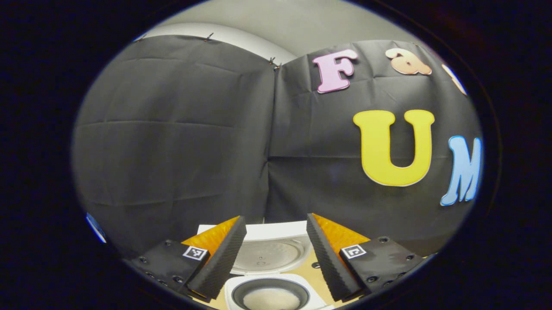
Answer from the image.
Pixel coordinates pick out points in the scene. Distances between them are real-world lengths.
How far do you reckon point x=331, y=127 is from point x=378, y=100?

~27.0cm

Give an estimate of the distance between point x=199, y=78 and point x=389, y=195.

~112.4cm

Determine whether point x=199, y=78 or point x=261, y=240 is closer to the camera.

point x=261, y=240

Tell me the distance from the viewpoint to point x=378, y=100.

~40.7cm

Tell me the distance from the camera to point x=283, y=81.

~81.3cm

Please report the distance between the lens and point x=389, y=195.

~38.8cm

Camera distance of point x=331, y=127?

~57.3cm

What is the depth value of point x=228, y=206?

~68.3cm

